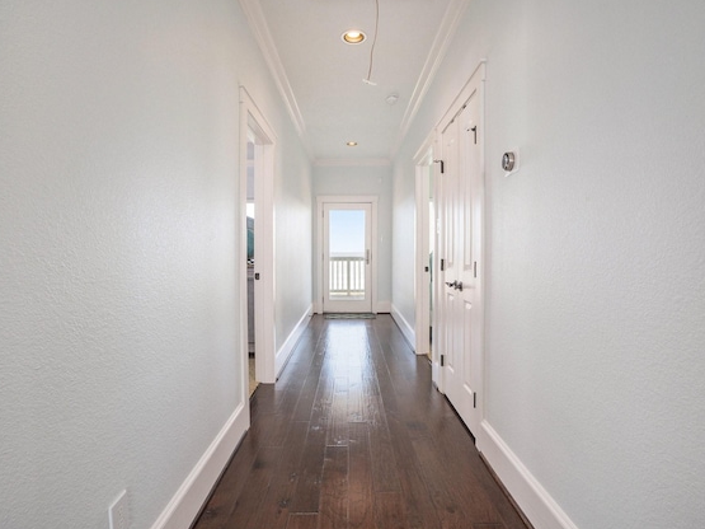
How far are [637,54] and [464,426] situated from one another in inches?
85.8

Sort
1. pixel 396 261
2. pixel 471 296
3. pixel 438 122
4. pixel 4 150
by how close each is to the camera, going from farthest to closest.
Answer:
pixel 396 261
pixel 438 122
pixel 471 296
pixel 4 150

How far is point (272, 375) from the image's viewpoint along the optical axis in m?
3.33

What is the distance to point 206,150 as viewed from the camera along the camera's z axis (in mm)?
1875

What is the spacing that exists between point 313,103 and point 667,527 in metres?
4.22

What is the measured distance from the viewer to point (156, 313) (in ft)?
4.52

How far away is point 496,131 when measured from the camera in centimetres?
202

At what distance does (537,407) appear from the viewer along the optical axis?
1.59 meters

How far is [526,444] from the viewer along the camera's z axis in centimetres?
169

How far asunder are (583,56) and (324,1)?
1.84 metres

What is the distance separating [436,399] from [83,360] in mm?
2516

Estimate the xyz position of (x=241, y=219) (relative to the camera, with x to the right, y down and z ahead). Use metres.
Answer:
(-0.69, -0.28, 2.44)

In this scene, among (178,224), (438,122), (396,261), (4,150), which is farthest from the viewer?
(396,261)

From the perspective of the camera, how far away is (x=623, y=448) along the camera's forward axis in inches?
43.2

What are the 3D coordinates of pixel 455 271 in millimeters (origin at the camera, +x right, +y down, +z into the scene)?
(728, 49, 2803)

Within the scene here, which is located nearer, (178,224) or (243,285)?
(178,224)

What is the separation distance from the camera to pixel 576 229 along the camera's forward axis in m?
1.33

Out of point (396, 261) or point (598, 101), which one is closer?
point (598, 101)

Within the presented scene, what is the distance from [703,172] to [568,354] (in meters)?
0.74

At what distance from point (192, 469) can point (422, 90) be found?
11.7 ft

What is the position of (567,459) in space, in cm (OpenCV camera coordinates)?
(74, 68, 138)

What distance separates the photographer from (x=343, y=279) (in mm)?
7182

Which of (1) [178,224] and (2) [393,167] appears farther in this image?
(2) [393,167]
